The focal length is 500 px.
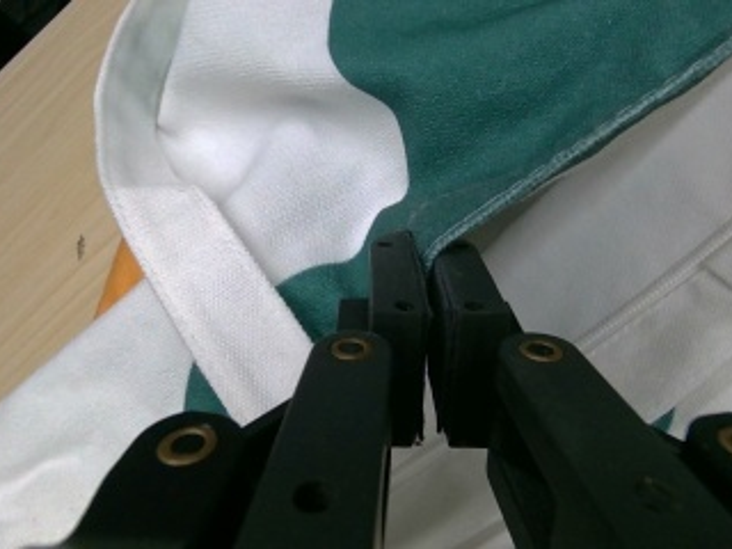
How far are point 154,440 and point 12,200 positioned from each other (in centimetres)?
33.9

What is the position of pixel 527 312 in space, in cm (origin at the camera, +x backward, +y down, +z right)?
(-16.5, 1.3, 5.4)

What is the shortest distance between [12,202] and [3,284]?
5.9 centimetres

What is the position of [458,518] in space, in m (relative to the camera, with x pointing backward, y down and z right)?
(-0.142, 0.070, 0.027)

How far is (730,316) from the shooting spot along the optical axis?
0.443ft

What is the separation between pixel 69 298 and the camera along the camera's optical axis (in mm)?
274

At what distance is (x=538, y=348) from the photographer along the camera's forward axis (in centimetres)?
7.5

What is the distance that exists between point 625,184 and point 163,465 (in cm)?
16.1

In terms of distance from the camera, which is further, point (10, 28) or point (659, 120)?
point (10, 28)

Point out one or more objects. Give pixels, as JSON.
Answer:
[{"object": "green fabric", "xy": [543, 138]}]

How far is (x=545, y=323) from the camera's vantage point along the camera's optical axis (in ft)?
0.53

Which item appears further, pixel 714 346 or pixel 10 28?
pixel 10 28

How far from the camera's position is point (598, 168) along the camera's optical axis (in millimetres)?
167

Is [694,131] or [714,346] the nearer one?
[714,346]

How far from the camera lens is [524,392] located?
0.07m

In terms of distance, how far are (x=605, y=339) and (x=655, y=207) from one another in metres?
0.05

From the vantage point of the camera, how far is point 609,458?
53 mm

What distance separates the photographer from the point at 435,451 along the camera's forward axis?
159 mm
